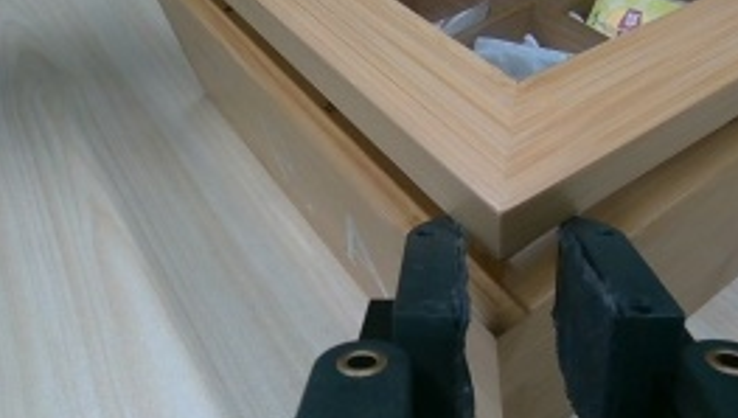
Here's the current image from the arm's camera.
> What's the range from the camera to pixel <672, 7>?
0.181 metres
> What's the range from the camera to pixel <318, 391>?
0.065 metres
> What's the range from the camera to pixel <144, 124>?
0.305 metres
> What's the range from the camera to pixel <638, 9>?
0.183 metres
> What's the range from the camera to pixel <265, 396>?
0.195 metres
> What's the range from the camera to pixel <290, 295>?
0.220 metres
